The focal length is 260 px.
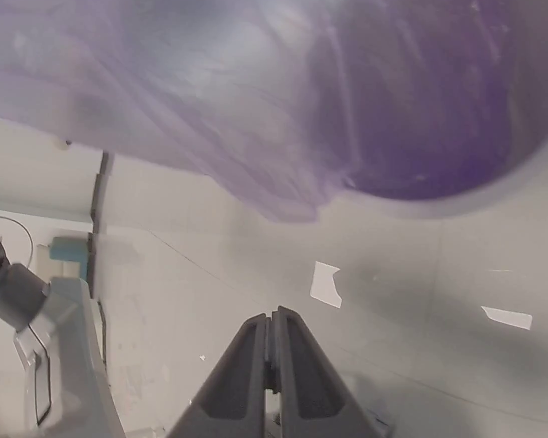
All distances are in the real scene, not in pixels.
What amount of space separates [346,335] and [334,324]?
29 mm

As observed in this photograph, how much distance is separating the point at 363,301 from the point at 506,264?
0.209 m

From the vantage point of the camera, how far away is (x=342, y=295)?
1.368ft

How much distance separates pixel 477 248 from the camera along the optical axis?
273 mm

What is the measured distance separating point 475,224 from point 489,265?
5.5 centimetres

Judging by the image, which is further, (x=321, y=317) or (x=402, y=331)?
(x=321, y=317)

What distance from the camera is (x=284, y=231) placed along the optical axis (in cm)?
53.9

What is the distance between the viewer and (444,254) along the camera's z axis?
305 millimetres

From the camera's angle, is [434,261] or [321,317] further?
[321,317]

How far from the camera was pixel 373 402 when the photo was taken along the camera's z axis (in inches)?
13.73

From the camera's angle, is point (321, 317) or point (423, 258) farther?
point (321, 317)

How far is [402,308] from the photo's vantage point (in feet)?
1.120

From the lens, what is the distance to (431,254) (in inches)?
12.53

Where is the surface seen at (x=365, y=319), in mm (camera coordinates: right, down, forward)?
(140, 157, 382)

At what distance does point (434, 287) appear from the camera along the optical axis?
1.018ft

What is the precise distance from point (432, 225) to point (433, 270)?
6.1cm

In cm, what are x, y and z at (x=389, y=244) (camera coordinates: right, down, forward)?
(17.1, 4.0, 36.6)

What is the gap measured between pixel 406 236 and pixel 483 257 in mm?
109

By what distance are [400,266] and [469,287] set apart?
99 millimetres

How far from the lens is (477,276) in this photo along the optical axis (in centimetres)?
27.0

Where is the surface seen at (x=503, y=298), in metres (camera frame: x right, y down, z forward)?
(0.270, 0.102, 0.242)
